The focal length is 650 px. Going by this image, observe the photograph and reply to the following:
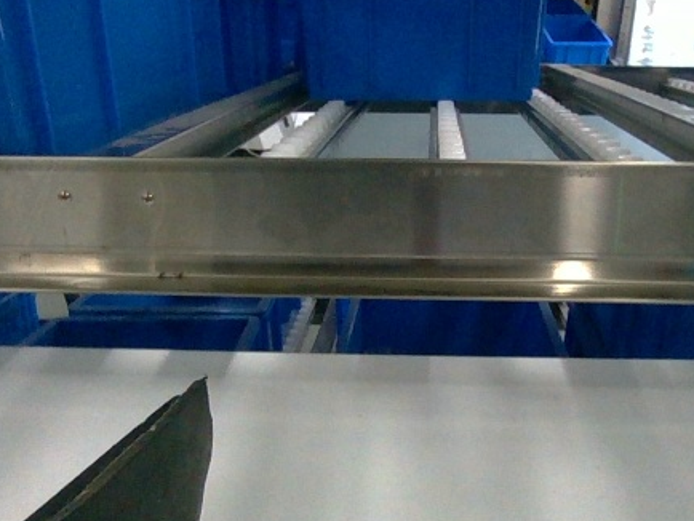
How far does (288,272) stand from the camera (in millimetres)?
455

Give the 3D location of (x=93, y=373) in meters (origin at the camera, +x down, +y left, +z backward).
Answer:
(0.089, 0.197, -0.524)

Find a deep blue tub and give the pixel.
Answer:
(424, 27)

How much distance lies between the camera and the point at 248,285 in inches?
18.14

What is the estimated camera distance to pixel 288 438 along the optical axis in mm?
447

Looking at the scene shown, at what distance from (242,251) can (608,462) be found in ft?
0.927

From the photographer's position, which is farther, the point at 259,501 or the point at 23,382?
the point at 23,382

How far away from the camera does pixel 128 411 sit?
48.3cm

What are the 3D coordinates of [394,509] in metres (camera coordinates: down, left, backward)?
(0.152, -0.029, -0.389)

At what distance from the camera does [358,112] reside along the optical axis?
0.938m

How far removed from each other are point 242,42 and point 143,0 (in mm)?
273

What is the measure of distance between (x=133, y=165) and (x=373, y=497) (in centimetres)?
26.0

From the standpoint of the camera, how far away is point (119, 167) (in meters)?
0.430

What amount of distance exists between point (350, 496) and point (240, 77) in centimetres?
64.2

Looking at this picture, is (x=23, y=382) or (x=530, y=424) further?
(x=23, y=382)

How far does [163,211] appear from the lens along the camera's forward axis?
1.444 feet

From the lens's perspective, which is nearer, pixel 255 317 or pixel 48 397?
pixel 48 397

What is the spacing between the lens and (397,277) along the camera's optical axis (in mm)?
446
